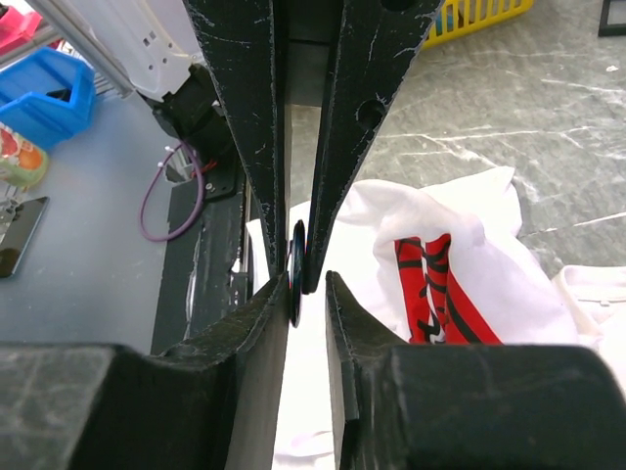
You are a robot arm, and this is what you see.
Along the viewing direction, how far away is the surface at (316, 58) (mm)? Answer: Roughly 123 millimetres.
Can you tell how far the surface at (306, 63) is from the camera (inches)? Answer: Looks like 4.9 inches.
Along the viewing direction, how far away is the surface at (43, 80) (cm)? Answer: Roughly 81.1 centimetres from the viewpoint.
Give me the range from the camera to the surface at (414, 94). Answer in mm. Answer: Close to 514 millimetres.
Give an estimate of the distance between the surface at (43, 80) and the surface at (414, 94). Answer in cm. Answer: I get 78.7 centimetres.
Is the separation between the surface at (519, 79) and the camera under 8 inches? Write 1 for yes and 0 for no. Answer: 0
